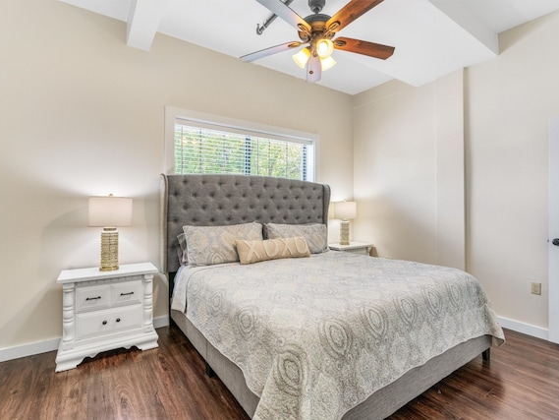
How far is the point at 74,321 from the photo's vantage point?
7.46 feet

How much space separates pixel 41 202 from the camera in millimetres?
2488

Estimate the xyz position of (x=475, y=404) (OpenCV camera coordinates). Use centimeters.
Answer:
(118, 118, 170)

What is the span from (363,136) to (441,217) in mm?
1725

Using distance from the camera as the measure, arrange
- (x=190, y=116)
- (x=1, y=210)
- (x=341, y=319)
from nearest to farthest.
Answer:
(x=341, y=319), (x=1, y=210), (x=190, y=116)

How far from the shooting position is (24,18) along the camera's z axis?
96.0 inches

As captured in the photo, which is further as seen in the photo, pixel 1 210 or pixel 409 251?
pixel 409 251

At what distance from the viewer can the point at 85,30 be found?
2661mm

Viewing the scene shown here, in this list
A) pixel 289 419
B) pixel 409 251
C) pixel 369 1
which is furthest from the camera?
pixel 409 251

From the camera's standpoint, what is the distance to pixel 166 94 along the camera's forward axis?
9.92ft

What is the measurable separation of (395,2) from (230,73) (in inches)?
74.3

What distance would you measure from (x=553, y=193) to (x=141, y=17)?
12.6 ft

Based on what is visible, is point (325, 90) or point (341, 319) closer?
point (341, 319)

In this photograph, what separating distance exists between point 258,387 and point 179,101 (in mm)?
2805

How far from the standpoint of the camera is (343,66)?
359 cm

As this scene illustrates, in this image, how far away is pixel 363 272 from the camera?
7.25 ft

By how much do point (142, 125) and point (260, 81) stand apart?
1.52 metres

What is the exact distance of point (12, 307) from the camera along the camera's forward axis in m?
2.39

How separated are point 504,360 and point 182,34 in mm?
4161

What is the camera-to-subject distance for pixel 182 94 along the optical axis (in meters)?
3.11

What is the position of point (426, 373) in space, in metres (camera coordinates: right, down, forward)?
(0.89, 0.98, 1.71)

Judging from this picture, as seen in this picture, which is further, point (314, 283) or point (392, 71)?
point (392, 71)

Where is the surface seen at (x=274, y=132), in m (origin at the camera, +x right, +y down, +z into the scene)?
(-0.06, -1.00, 3.71)
